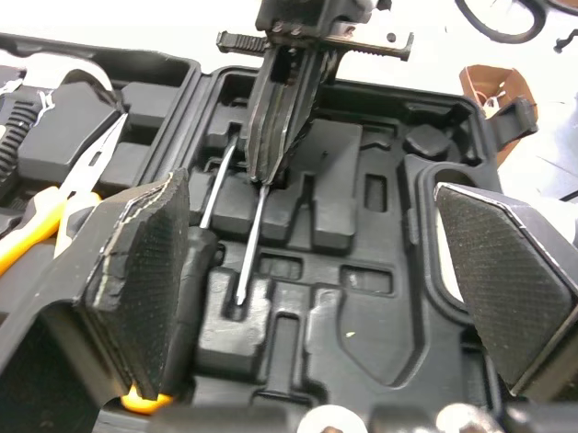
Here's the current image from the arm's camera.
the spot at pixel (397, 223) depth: 0.208 m
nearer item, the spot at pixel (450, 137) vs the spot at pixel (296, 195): the spot at pixel (296, 195)
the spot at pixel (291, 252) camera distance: 0.195 m
